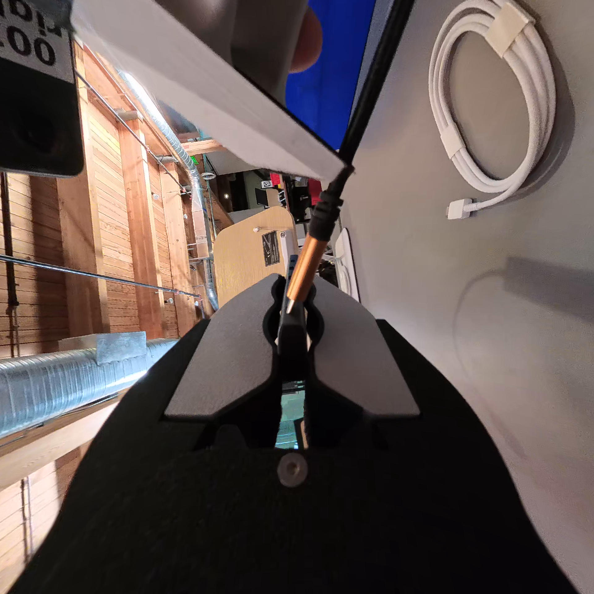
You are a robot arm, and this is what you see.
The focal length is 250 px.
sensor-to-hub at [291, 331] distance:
8.0 cm.
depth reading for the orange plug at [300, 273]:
7.9 cm.
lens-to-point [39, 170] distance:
12.6 cm.
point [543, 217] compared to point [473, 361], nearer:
Point [543, 217].
